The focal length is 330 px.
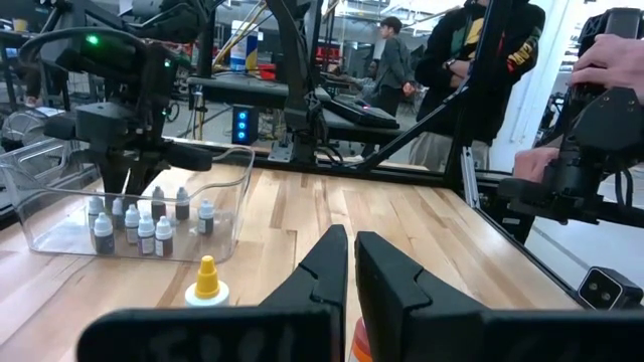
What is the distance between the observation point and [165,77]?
37.2 cm

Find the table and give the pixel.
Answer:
(423, 221)

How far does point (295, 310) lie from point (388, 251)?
0.172 ft

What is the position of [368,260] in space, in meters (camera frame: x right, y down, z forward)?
(0.011, 0.020, 0.083)

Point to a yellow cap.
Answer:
(206, 282)

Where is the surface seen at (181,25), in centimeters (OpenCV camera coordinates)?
(-18.4, -20.4, 41.5)

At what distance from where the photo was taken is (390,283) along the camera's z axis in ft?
0.224

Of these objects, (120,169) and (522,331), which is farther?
(120,169)

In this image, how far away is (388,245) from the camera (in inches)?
3.50

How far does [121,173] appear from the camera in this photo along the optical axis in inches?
14.91

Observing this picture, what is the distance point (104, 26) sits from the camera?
33.1 cm

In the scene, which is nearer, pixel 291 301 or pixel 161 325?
pixel 161 325

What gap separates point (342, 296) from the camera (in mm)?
63

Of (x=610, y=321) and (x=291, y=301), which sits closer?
(x=610, y=321)

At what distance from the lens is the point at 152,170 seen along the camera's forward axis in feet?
1.323

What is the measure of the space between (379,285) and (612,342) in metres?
0.043

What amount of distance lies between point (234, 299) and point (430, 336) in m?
0.337

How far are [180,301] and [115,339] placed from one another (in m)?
0.328

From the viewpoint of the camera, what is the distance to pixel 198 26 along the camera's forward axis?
43.5 centimetres
